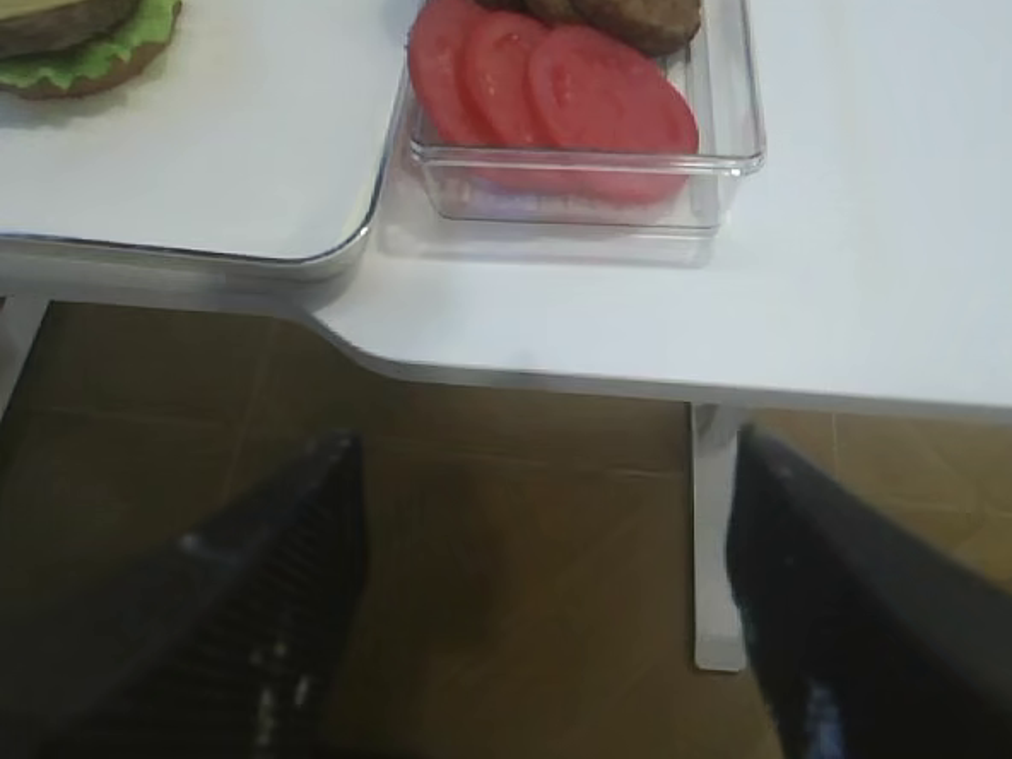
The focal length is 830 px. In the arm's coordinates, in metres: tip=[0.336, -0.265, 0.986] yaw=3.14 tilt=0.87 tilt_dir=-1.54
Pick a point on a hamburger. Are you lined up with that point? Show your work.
Hamburger: pixel (82, 17)
Where the gripper would land if it went straight down: (567, 648)
Error right in the image ≈ -0.194 m
Error up in the image ≈ 0.239 m
Image right, in the arm's axes = (cos(yaw), sin(yaw)) = (cos(3.14), sin(3.14)) = (-1.000, 0.002)
Image up, in the arm's axes = (-sin(yaw), cos(yaw)) = (-0.002, -1.000)
Move = error right × image right + error up × image up = -0.194 × (-1.000, 0.002) + 0.239 × (-0.002, -1.000) = (0.194, -0.239) m
Target = tip + move = (0.336, -0.265) + (0.194, -0.239) = (0.530, -0.504) m
Distance to move = √(0.194² + (-0.239)²) = 0.308 m
Lined up (within 0.02 m)? 0.308 ≥ 0.02, so no
